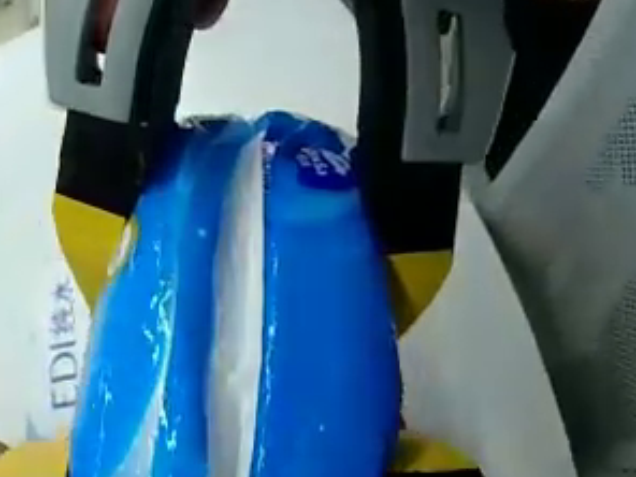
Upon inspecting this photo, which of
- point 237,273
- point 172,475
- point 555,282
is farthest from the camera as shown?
point 555,282

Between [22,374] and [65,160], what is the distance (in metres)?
0.25

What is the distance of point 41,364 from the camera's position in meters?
0.20

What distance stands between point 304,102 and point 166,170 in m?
0.31

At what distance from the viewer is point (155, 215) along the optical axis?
9.8 cm

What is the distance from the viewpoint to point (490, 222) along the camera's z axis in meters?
0.31

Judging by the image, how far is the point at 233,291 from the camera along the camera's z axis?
89 mm

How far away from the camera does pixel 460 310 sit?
27.4cm

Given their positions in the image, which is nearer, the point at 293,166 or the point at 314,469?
the point at 314,469

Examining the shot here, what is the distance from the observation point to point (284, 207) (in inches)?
3.97

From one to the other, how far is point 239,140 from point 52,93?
4.7cm

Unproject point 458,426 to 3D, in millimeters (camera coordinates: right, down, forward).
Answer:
(84, 104, 236)

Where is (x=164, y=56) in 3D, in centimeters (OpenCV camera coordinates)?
(-3.2, -4.0, 9.1)

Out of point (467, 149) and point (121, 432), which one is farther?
point (467, 149)

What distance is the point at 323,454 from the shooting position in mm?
75

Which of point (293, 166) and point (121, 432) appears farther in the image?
point (293, 166)

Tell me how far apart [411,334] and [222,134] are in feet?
0.64

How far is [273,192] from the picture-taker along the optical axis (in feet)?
0.34

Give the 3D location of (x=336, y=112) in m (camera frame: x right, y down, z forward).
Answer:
(0.018, -0.105, 0.376)

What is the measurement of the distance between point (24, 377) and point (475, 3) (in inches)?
13.10

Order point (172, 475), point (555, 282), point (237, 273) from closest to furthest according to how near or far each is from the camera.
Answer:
1. point (172, 475)
2. point (237, 273)
3. point (555, 282)

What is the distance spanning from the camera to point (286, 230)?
0.318ft

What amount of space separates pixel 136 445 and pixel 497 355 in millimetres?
236
